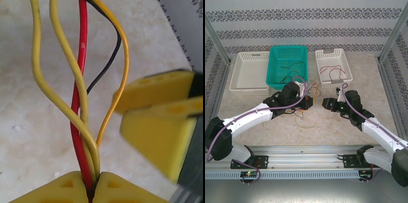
Q: Compare the depth of the spot at pixel (202, 125) and the spot at pixel (19, 29). Which is farther?
A: The spot at pixel (19, 29)
Q: How far are the spot at pixel (180, 121) and the spot at pixel (202, 125) from each other (millimeters)?
A: 10 mm
Q: For this image, determine the depth of the spot at pixel (10, 107). I need it in millimeters.
A: 269 mm
Q: how far behind the spot at pixel (66, 185), depth-wise, is the spot at pixel (110, 93) (millimeters)?
A: 297 mm
Q: Report the depth value at the spot at pixel (180, 121). I need it in millimeters.
A: 109 mm
Q: What's the distance to the spot at pixel (39, 119) from the camera position (millimeters)?
A: 288 mm
